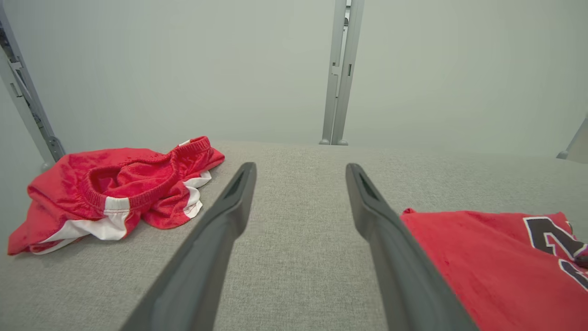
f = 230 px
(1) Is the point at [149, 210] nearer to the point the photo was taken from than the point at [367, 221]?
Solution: no
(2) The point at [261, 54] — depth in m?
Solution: 0.703 m
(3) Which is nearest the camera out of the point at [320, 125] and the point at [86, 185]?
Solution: the point at [86, 185]
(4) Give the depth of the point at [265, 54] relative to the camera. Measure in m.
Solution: 0.703 m
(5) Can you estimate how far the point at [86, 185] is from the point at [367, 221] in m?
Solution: 0.305 m
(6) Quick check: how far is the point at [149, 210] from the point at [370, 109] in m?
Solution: 0.717 m
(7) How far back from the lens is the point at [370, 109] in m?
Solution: 0.783 m
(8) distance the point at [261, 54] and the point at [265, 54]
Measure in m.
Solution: 0.013 m
